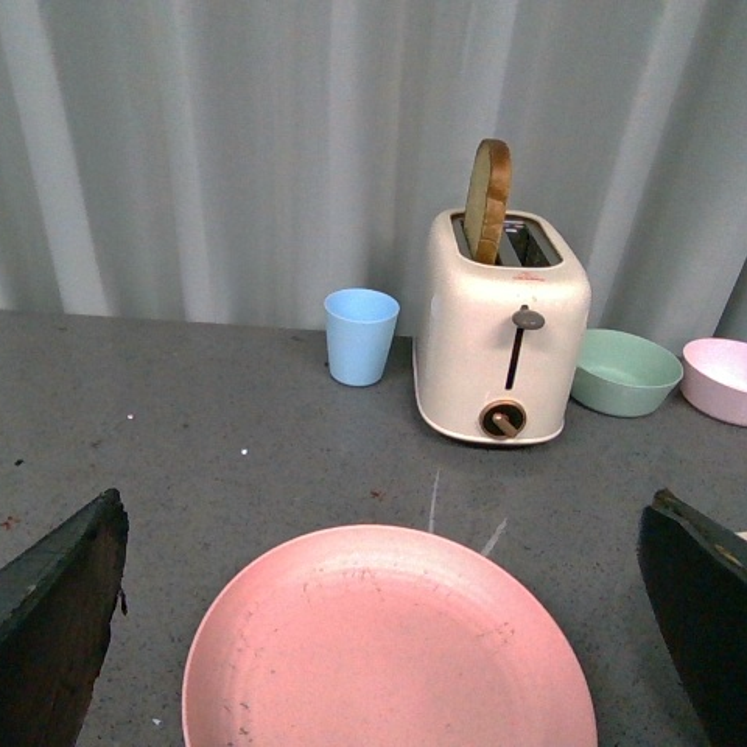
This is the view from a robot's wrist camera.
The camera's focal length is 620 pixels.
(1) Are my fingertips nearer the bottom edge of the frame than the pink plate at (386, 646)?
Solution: no
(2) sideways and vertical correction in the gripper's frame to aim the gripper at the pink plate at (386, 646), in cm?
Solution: 3.1 cm right / 26.9 cm down
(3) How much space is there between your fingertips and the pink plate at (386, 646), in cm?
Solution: ~32.3 cm
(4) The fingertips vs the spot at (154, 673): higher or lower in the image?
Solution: higher
